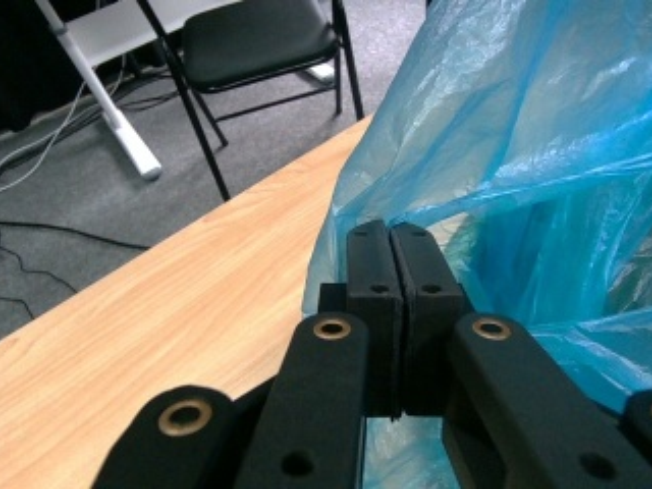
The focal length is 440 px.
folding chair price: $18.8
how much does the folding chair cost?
$18.8
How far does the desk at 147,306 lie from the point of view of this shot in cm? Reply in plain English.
About 41 cm.
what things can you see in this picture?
gripper, plastic bag, table, chair, cables
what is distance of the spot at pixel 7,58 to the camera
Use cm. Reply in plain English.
Somewhere near 167 cm.
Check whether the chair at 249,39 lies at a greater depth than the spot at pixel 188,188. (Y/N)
N.
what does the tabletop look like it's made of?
wood or wood laminate
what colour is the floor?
the floor is grey.
